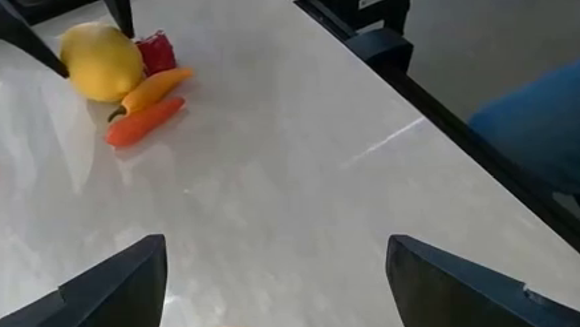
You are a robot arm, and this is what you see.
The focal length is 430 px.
Between the surface at [491, 257] and the surface at [349, 158], which is nearer the lens?
The surface at [491, 257].

Any idea how far the surface at [491, 257] is from the surface at [479, 166] in centimeters? No need to be exact.
Approximately 5 cm.

How far from the surface at [404, 88] is the surface at [147, 303] in centimeters? No need to be exact.
Approximately 25 cm.

What's the spatial distance between the surface at [349, 158] and the surface at [560, 164] in centimeters? No need to be exact.
Approximately 36 cm.

Depth of the surface at [479, 166] from the viewer in centimeters? No need to be exact.
Approximately 25 cm.

What is the distance between the camera and the surface at [451, 88] in centimeters? No need to be exact.
Approximately 146 cm.

Which is nearer to the camera, would you say: the surface at [560, 164] or the surface at [404, 88]?
The surface at [404, 88].

Please tell me the depth of the surface at [147, 303] as seen from the camera. (in centimeters) No need to be exact.
Approximately 8 cm.

